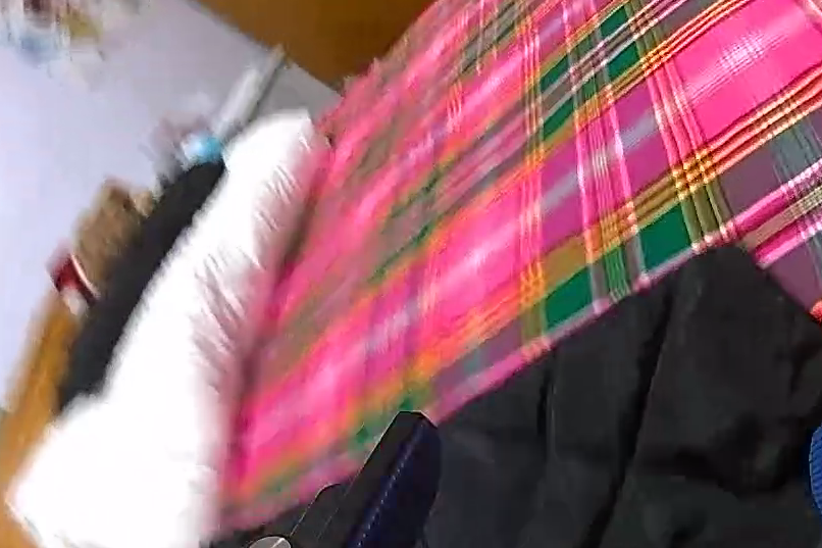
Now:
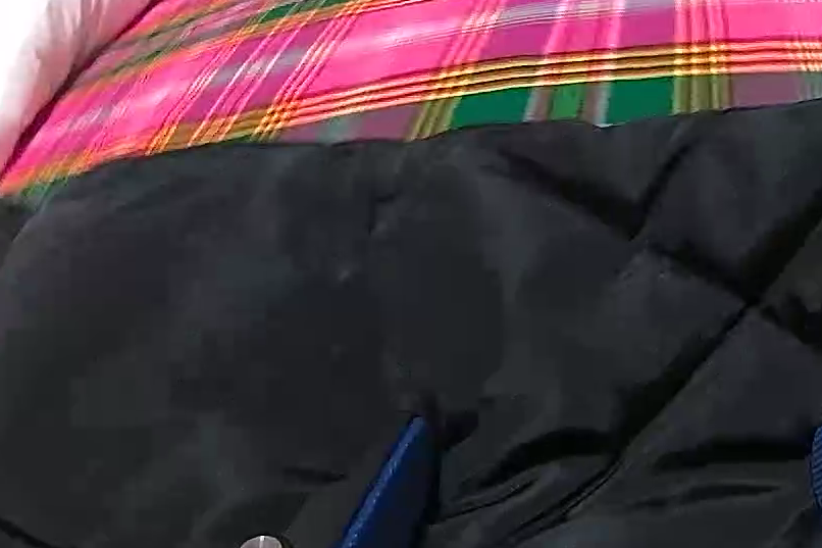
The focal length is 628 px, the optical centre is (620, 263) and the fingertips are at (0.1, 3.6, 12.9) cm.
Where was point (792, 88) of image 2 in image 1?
[767, 162]
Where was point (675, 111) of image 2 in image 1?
[690, 239]
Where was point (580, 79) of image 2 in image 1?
[617, 240]
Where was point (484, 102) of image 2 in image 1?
[561, 296]
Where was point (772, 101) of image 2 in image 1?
[757, 186]
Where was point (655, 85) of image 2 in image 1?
[670, 218]
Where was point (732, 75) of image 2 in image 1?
[720, 176]
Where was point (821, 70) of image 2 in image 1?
[784, 130]
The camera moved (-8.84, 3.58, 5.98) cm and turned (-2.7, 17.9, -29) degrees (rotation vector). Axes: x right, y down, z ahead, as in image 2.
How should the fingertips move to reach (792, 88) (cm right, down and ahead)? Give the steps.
Same point in image 1: (767, 162)
Lens distortion: small
Corrected for the turn = (767, 162) rotated by (2.7, -17.9, 29) degrees = (613, 170)
Parallax in x = 613 - 792 = -179 px
Pixels from centre = 613 - 620 = -7 px
Depth = (focal length × move right - pixels from centre × move ahead) / parallax = (628 × (-8.84) - (-7) × 5.98) / (-179) = (-5551.52 - (-41.86)) / (-179) = -5509.66 / (-179) = 30.8 cm
Right of the camera ≈ 8.9 cm
Down from the camera ≈ -9.1 cm
Offset = (right, down, depth) - fingertips = (8.9, -9.1, 30.8) - (0.1, 3.6, 12.9) = (8.8, -12.7, 17.9) cm
Between the fingers? no
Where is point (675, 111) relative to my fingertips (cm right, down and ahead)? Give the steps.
Same point in image 1: (690, 239)
Lens distortion: small
Corrected for the turn = (690, 239) rotated by (2.7, -17.9, 29) degrees = (511, 198)
Parallax in x = 511 - 675 = -164 px
Pixels from centre = 511 - 620 = -109 px
Depth = (focal length × move right - pixels from centre × move ahead) / parallax = (628 × (-8.84) - (-109) × 5.98) / (-164) = (-5551.52 - (-651.82)) / (-164) = -4899.7 / (-164) = 29.9 cm
Right of the camera ≈ 2.7 cm
Down from the camera ≈ -7.4 cm
Offset = (right, down, depth) - fingertips = (2.7, -7.4, 29.9) - (0.1, 3.6, 12.9) = (2.6, -11.0, 17.0) cm
Between the fingers? no
